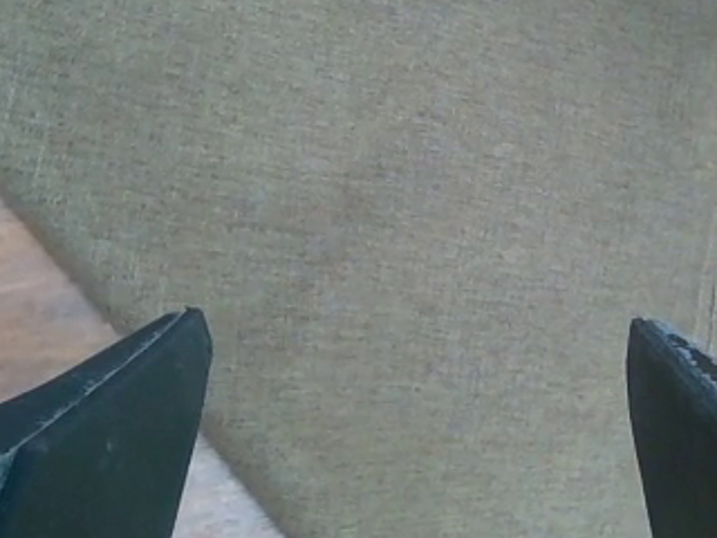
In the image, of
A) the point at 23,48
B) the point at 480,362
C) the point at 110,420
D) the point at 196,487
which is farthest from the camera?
the point at 480,362

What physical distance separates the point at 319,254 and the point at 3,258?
95mm

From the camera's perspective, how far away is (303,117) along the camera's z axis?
11.51 inches

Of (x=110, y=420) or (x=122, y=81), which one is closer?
(x=110, y=420)

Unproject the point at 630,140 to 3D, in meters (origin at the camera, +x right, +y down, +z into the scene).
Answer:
(0.112, -0.053, 0.347)

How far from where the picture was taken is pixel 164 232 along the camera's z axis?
0.278 metres

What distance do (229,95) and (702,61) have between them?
0.683ft

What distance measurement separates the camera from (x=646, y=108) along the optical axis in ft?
1.146

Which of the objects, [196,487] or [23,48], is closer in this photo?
[23,48]

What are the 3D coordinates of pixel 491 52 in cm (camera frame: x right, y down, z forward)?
(5.0, -8.1, 31.8)

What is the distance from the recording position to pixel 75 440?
0.103 meters

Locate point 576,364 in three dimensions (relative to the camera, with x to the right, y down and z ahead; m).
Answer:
(0.087, 0.038, 0.344)

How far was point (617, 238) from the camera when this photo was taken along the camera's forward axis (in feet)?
1.141

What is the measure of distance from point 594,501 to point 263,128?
19.9 cm

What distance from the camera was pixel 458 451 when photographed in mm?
325

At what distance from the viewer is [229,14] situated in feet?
0.920

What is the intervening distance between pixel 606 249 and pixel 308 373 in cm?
13.2

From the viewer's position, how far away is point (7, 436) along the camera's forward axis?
0.098 meters

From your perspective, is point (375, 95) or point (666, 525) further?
point (375, 95)

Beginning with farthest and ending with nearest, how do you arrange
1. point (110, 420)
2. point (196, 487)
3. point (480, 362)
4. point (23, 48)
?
point (480, 362) > point (196, 487) > point (23, 48) > point (110, 420)

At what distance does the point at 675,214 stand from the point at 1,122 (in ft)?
0.845

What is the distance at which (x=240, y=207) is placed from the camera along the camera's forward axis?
0.940ft

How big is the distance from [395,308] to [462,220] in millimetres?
41
